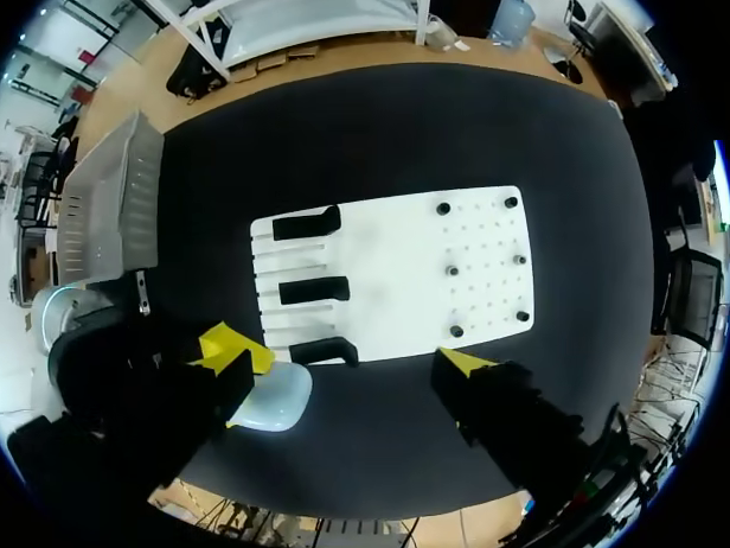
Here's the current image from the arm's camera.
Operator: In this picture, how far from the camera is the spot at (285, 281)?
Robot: 22.3 cm
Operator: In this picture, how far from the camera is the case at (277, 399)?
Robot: 10.2 cm
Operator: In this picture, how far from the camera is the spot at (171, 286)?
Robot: 25.8 cm
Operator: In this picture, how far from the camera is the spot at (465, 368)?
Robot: 8.4 cm
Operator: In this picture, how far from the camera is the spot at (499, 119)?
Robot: 23.1 cm
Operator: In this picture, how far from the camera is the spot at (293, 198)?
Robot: 24.6 cm
